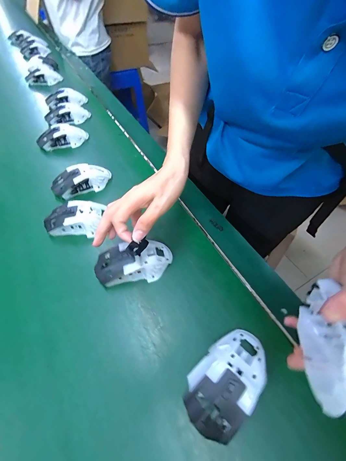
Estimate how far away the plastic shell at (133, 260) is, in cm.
32.1
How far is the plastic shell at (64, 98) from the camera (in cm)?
64.2
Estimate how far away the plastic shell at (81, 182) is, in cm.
43.1
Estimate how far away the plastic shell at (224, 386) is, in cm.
23.9
